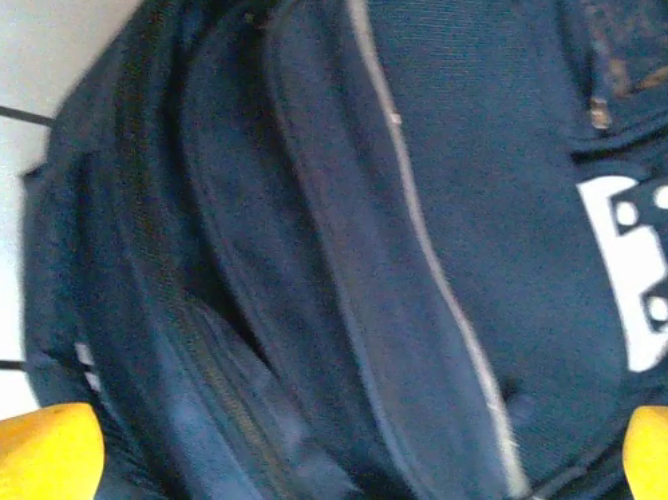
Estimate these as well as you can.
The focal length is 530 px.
<question>Which is closer: point 591,377, point 240,364? Reply in plain English.</question>
<answer>point 240,364</answer>
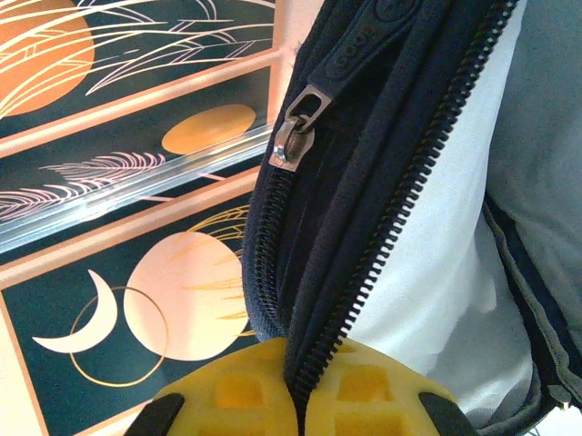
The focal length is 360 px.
<question>Which is closer: point 14,97, point 167,347? Reply in plain English.</question>
<answer>point 14,97</answer>
